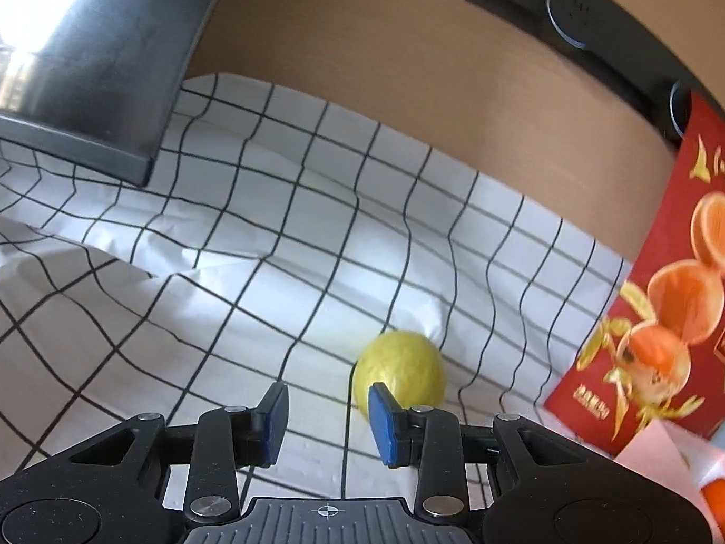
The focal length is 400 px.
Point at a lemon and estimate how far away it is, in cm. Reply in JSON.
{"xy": [405, 361], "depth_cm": 21.7}
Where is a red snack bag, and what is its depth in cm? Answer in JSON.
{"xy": [663, 308], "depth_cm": 25.0}
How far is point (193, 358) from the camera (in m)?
0.228
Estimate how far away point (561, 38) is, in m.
0.224
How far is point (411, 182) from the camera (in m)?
0.320
